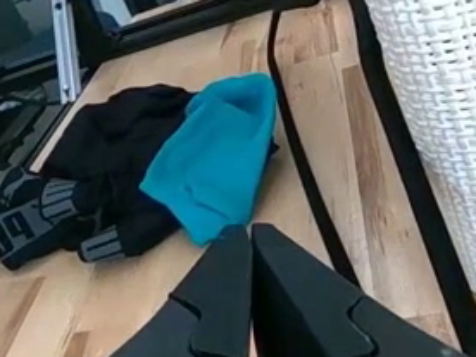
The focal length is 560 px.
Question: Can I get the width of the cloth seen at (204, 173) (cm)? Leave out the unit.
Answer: 6.4

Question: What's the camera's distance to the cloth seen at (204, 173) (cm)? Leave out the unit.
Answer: 37.9

